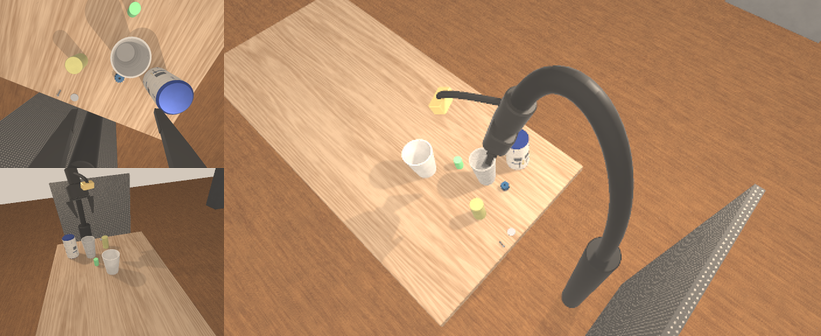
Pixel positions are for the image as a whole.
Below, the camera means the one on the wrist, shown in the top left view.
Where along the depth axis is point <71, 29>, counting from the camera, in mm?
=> 330
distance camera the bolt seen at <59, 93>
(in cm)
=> 37.3
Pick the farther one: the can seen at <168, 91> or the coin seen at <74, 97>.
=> coin
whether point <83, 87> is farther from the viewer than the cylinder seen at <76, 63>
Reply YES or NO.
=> YES
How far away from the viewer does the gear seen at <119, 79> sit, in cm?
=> 35.4
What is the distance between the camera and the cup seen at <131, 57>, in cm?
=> 34.5
